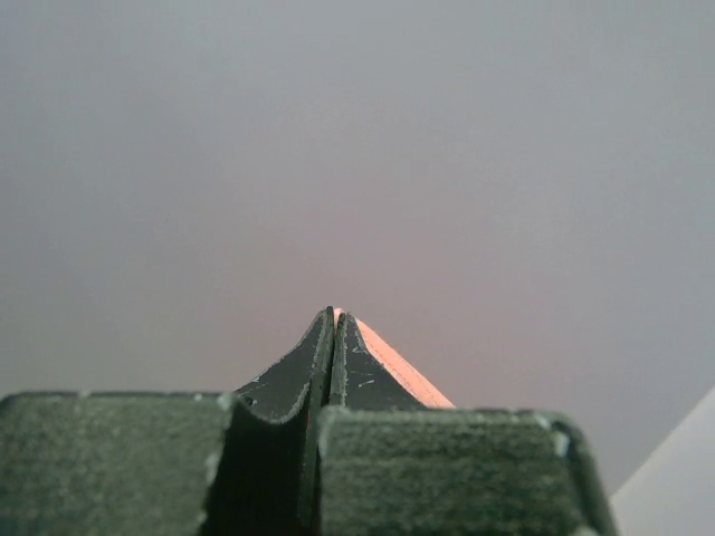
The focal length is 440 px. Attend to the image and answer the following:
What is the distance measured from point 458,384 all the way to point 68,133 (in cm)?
53.2

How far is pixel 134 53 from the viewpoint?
0.358m

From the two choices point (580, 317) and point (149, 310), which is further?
point (580, 317)

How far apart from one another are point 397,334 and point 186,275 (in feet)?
0.839

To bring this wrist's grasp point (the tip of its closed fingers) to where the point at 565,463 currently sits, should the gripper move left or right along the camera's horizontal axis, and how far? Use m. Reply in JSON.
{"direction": "right", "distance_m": 0.021}

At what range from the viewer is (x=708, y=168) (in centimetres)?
52.5

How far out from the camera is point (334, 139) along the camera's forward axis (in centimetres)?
42.1

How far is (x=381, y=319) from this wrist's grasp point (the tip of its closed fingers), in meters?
0.383

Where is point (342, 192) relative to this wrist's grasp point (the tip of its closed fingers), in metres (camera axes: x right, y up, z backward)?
(-0.008, 0.098, -0.298)

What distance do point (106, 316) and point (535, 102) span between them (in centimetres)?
49.6

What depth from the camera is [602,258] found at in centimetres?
55.8

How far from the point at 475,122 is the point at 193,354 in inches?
15.55

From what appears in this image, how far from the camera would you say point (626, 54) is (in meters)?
0.437

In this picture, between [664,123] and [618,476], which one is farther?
[618,476]

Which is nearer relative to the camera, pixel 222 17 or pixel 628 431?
pixel 222 17

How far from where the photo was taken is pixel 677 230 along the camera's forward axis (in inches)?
22.11

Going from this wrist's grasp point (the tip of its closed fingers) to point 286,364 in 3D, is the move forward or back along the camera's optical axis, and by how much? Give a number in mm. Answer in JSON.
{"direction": "back", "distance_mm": 52}

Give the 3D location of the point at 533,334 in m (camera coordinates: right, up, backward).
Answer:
(0.242, -0.087, -0.593)

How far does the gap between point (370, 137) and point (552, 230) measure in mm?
254

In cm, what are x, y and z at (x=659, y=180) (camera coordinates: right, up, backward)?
(36.4, 10.9, -51.9)

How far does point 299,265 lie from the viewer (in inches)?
18.67

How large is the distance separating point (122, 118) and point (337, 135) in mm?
191

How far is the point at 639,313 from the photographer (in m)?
0.619

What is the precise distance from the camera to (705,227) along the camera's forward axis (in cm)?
56.8

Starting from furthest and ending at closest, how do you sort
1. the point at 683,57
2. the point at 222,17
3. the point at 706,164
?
1. the point at 706,164
2. the point at 683,57
3. the point at 222,17

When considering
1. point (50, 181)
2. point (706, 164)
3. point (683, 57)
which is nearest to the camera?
point (50, 181)

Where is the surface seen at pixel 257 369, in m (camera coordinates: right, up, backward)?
(-0.117, -0.117, -0.521)
